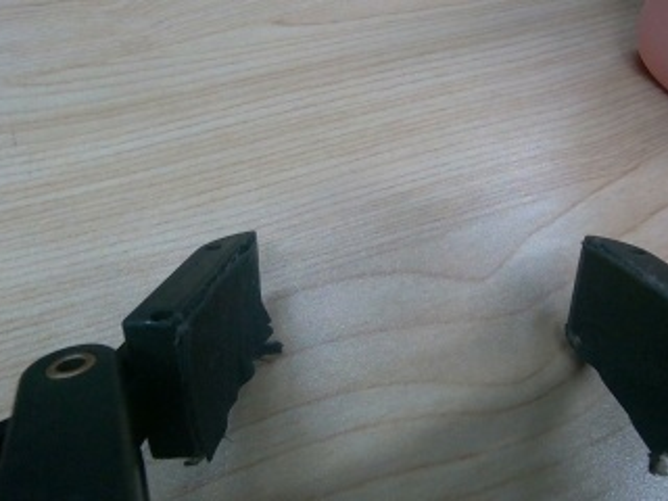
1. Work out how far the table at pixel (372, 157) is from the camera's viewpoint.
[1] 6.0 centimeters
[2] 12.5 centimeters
[2] 12.5 centimeters
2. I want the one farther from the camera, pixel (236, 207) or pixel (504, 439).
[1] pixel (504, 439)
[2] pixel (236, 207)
[2] pixel (236, 207)
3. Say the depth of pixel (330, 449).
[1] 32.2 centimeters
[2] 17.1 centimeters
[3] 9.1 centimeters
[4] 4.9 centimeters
[3] 9.1 centimeters
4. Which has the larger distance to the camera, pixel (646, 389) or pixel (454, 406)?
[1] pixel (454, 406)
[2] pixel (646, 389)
[1] pixel (454, 406)
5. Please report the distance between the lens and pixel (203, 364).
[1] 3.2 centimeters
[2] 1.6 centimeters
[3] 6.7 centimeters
[3] 6.7 centimeters
